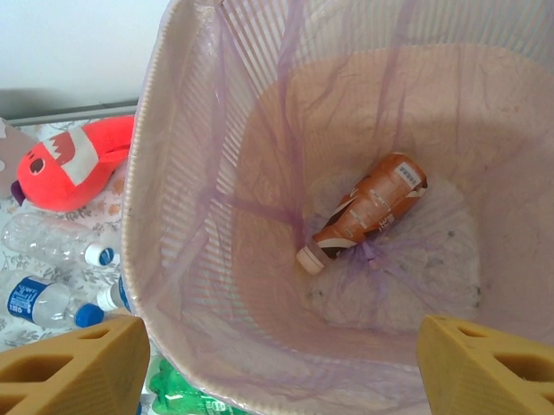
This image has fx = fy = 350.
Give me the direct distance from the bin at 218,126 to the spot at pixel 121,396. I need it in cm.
Around 17.1 centimeters, point to point.
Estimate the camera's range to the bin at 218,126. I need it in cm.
I'd say 22.3 centimeters.
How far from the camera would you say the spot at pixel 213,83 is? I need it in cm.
Looks like 21.1 centimeters.
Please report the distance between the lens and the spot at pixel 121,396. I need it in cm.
Close to 8.1 centimeters.
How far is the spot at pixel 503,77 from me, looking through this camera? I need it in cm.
Approximately 25.7 centimeters.
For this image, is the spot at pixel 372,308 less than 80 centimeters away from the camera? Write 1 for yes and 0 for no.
1
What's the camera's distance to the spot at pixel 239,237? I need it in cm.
Estimated at 26.5 centimeters.
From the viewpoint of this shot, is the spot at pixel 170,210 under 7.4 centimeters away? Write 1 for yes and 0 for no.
0
